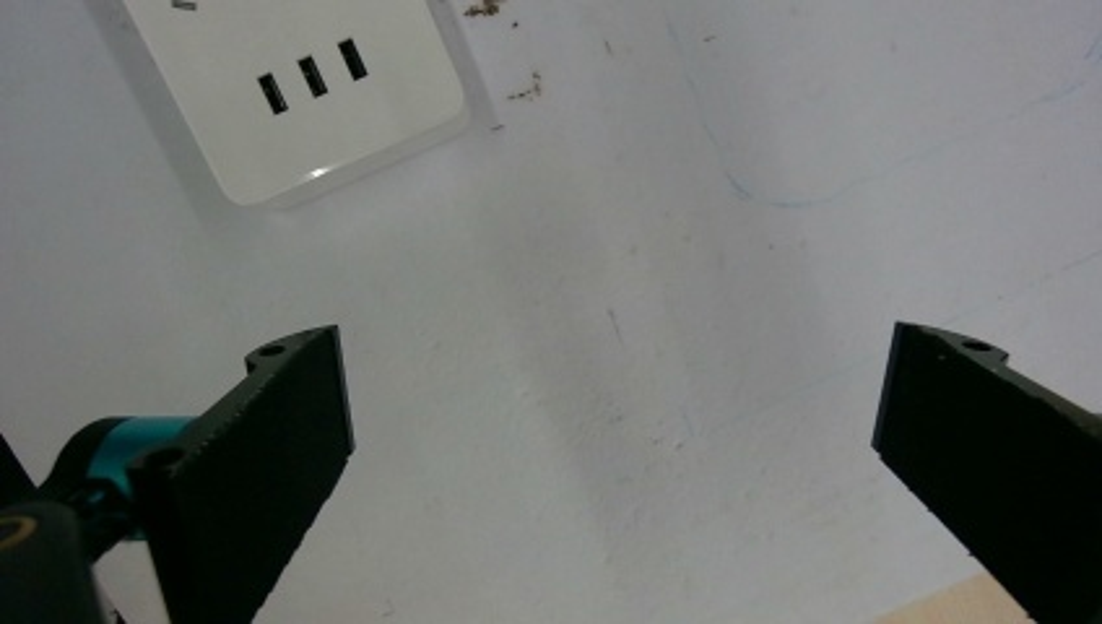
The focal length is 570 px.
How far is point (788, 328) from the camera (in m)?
0.23
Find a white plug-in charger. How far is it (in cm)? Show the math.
Pixel: (315, 84)
Endpoints: (178, 102), (463, 102)
Size in the image = 463 - 178 = 285 px
Physical size ≈ 9.0 cm
Distance = focal length × physical size / size in the image = 570 × 9.0 / 285 = 18.0 cm
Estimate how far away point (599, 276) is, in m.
0.23
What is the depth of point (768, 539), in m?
0.25
